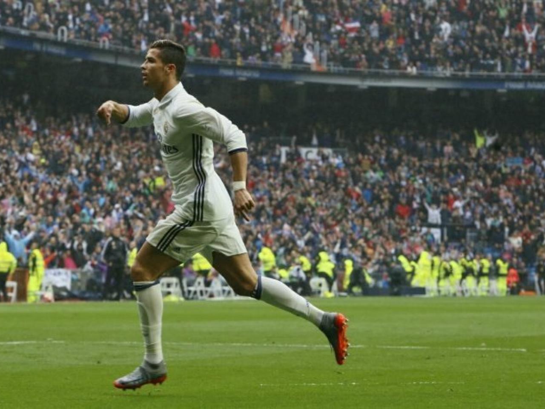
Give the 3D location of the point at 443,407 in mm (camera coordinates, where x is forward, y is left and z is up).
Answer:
(7513, -1013, -1205)

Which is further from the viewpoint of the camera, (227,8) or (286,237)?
(227,8)

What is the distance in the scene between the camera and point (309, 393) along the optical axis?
8.48m

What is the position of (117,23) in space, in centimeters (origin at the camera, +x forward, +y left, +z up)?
(4749, 581, 680)

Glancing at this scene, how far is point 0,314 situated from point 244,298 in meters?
13.8

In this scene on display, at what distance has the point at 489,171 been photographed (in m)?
53.7

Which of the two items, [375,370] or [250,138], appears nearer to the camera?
[375,370]

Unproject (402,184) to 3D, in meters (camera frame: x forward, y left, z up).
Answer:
(51.35, -5.28, 0.82)

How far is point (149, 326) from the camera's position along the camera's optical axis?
28.9ft

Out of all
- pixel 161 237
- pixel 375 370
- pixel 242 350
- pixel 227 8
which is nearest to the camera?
pixel 161 237

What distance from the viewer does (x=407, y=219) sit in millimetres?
49412

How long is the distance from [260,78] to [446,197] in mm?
8945

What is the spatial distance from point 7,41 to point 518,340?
3112 cm

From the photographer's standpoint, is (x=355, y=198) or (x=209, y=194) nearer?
(x=209, y=194)

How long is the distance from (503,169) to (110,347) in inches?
1660

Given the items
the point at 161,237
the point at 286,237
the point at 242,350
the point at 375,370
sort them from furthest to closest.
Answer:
1. the point at 286,237
2. the point at 242,350
3. the point at 375,370
4. the point at 161,237

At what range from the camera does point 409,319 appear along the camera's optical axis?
21.4 m

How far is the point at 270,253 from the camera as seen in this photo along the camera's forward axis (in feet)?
125

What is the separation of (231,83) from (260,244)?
14.4 m

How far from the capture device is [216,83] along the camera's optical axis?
177ft

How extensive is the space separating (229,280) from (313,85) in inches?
1829

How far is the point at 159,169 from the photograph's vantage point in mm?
44871

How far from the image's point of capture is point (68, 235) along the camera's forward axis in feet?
120
